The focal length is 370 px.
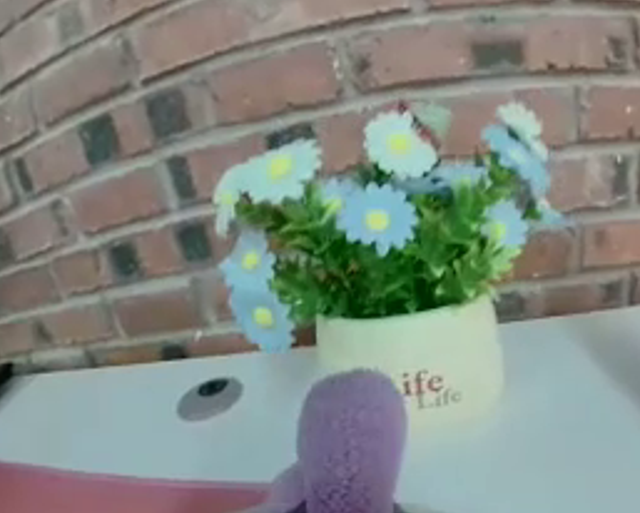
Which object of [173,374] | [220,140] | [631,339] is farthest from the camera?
[173,374]

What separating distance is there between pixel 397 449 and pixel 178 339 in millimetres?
351

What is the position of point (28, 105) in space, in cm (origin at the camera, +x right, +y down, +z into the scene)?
(-29.5, -16.1, 33.2)

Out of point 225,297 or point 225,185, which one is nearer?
point 225,185

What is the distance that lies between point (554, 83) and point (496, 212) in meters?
0.180

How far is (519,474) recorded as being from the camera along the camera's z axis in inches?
6.34

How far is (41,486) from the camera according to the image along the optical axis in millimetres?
221

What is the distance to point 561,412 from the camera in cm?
19.3

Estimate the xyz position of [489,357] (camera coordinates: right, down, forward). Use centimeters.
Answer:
(10.1, 5.9, 20.5)

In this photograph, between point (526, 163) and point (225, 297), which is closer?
point (526, 163)

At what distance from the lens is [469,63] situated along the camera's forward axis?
0.276 m

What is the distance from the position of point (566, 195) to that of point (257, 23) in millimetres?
296

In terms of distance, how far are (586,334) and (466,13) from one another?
276 mm

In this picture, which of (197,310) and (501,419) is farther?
(197,310)

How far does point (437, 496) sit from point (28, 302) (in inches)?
19.55

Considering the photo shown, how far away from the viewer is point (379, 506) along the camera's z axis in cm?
8.2

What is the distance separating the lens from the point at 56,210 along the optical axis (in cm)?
36.4

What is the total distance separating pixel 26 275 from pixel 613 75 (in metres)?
0.636

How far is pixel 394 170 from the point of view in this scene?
0.569ft

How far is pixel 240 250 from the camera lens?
198 millimetres

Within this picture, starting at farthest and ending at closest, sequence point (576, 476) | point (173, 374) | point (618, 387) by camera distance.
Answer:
point (173, 374)
point (618, 387)
point (576, 476)

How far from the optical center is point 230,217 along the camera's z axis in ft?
0.591

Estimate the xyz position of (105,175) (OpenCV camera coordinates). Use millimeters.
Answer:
(-207, -82, 346)
